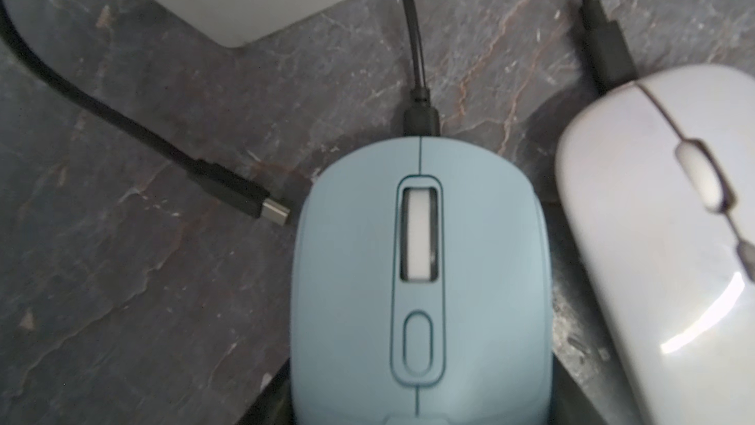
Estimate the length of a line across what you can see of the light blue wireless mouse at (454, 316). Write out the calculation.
True size ≈ 5.3 cm
Edges: (291, 316), (551, 316)
Size in pixels = 551 - 291 = 260 px
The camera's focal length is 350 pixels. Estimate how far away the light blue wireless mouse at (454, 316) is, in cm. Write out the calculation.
Depth = focal length * true size / size in pixels = 350 * 5.3 / 260 = 7.1 cm
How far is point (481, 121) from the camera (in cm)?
9.8
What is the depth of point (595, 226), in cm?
7.8
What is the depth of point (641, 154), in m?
0.08
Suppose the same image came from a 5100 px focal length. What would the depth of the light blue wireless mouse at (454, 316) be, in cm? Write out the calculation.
Depth = focal length * true size / size in pixels = 5100 * 5.3 / 260 = 104.0 cm
